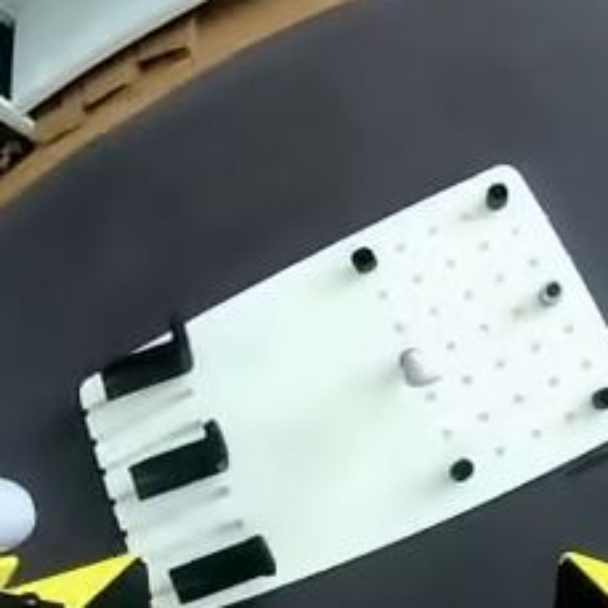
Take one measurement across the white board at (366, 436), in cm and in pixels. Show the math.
True span ≈ 16.1 cm
Edges: (286, 268), (413, 534)
Span in the image = √((413 − 286)² + (534 − 268)²) = 295 px
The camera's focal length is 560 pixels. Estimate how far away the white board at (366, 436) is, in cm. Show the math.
Distance = focal length × true span / span in the image = 560 × 16.1 / 295 = 30.6 cm
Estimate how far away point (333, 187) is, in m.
0.320
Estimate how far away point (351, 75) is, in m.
0.331
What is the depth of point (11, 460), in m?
0.339
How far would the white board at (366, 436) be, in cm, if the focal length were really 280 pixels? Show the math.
Distance = focal length × true span / span in the image = 280 × 16.1 / 295 = 15.3 cm
